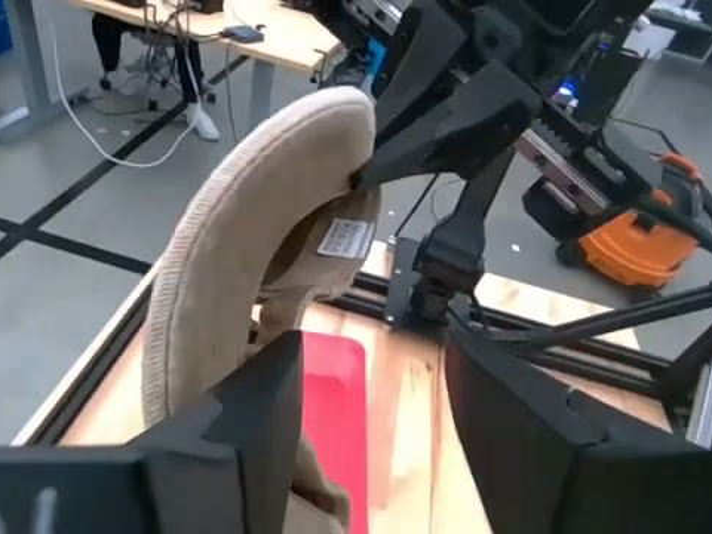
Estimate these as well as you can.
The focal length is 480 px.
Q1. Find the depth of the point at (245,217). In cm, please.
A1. 9.8

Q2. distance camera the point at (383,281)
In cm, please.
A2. 74.9

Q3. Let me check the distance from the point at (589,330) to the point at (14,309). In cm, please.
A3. 173.3

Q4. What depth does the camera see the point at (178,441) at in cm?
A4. 5.9

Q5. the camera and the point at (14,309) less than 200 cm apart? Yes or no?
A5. Yes.

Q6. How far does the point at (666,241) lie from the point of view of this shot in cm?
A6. 224.2

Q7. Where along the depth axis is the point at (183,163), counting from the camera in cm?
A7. 246.0

